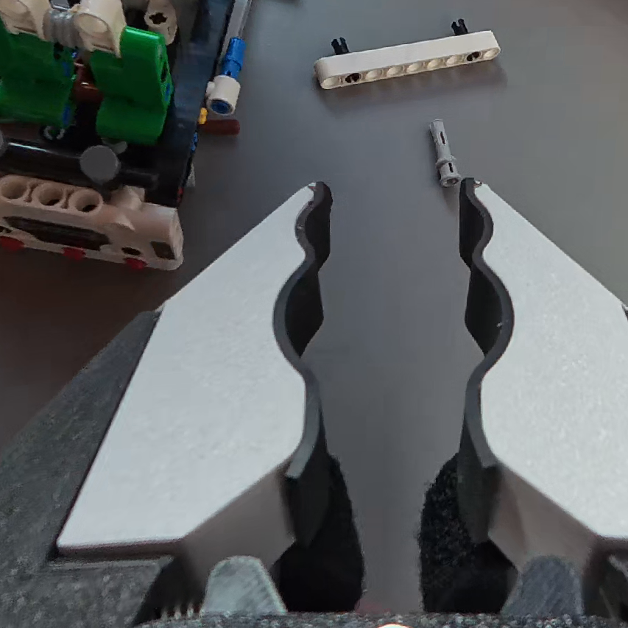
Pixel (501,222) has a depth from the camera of 0.113 m.
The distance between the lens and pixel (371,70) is 0.197 m.
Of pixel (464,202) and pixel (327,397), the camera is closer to pixel (464,202).
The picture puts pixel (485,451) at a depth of 0.072 m.
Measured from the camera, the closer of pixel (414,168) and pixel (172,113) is pixel (172,113).
